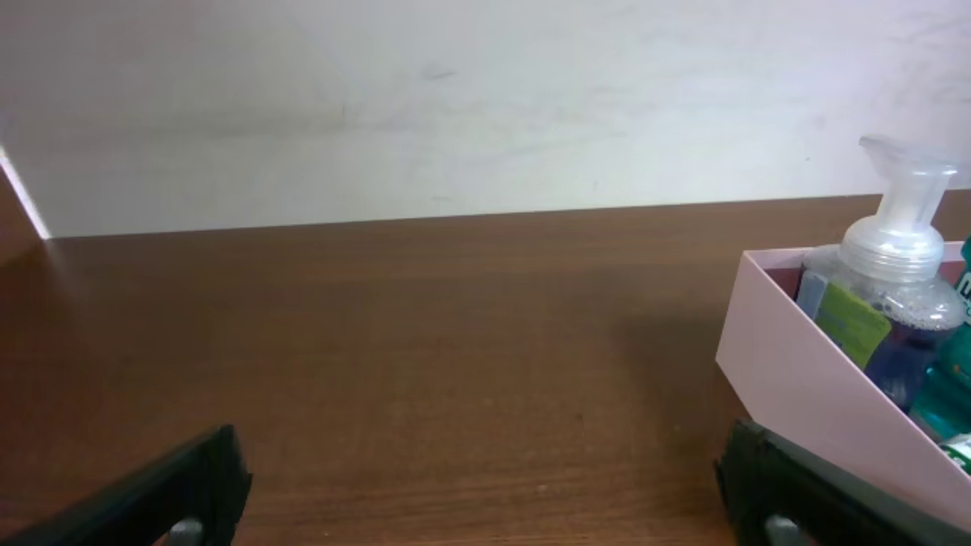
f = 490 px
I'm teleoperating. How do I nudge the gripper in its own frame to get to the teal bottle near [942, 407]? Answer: Right: 0.274 m, down: 0.128 m and forward: 0.158 m.
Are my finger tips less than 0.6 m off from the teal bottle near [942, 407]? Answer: Yes.
